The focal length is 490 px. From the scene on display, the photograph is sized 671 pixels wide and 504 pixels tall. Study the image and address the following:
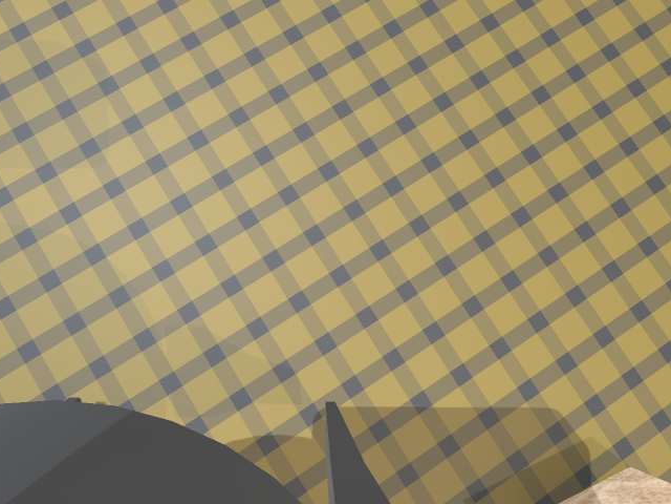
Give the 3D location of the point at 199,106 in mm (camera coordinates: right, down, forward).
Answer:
(-44, -47, 155)

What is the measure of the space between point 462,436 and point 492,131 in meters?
0.10

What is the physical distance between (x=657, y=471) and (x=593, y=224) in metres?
0.08

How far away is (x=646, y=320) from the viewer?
0.17m

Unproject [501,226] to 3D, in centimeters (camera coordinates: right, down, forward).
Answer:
(5.3, -0.8, 16.3)

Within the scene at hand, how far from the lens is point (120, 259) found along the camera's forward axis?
0.475 ft

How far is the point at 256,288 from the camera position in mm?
149

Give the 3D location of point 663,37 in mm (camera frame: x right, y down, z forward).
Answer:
(114, -75, 181)

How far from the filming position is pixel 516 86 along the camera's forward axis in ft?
0.56

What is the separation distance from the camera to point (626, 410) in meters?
0.16

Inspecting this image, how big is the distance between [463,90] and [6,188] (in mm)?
151

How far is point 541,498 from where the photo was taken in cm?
15.3

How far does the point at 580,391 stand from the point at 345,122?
0.11m

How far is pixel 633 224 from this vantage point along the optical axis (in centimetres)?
16.9

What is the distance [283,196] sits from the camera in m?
0.15

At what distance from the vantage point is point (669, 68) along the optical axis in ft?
0.59
